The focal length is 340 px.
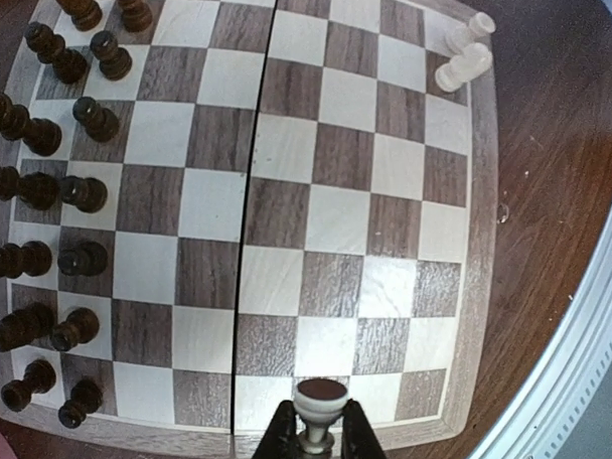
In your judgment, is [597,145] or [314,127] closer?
[314,127]

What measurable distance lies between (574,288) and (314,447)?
0.275 meters

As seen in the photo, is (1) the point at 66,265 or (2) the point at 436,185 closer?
(1) the point at 66,265

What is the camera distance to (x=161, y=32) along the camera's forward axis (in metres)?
0.141

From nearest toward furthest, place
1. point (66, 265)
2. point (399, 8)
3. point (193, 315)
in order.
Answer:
point (66, 265), point (193, 315), point (399, 8)

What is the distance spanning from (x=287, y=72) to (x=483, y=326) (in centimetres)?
17.8

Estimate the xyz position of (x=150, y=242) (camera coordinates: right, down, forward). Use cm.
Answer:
(-6.9, 0.5, 14.0)

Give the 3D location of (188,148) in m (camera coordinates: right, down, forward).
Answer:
(-0.053, -0.037, 0.144)

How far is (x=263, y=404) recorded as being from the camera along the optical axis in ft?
0.487

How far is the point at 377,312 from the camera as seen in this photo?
0.531ft

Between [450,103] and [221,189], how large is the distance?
0.443 ft

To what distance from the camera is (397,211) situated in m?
0.165

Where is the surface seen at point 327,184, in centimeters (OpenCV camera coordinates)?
(1.0, -2.1, 15.7)

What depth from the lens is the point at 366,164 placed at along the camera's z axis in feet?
0.530

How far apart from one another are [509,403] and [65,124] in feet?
1.142

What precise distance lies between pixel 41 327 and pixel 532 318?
0.315 m

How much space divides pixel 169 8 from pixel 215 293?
0.146 meters

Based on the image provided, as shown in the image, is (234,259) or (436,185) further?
(436,185)

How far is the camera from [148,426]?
136 millimetres

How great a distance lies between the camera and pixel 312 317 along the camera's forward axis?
0.507 feet

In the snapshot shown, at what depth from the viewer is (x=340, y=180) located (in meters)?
0.159

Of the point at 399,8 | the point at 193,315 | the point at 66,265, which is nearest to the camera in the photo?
the point at 66,265

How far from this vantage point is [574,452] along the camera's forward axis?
0.773 ft
